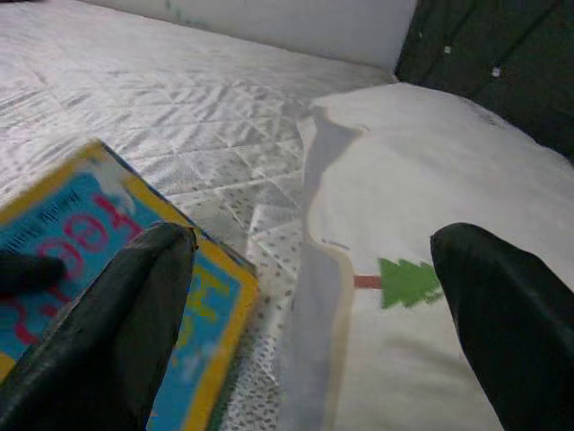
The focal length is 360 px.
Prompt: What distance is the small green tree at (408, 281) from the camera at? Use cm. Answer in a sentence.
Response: The image puts the small green tree at (408, 281) at a depth of 22.5cm.

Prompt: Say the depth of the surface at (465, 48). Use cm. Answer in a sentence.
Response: From where the picture was taken, the surface at (465, 48) is about 78.8cm away.

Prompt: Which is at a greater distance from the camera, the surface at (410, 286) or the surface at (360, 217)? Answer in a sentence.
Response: Looking at the surface at (410, 286) and the surface at (360, 217), the one further back is the surface at (360, 217).

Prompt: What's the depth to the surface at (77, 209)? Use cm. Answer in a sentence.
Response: The camera sees the surface at (77, 209) at a depth of 26.4cm.

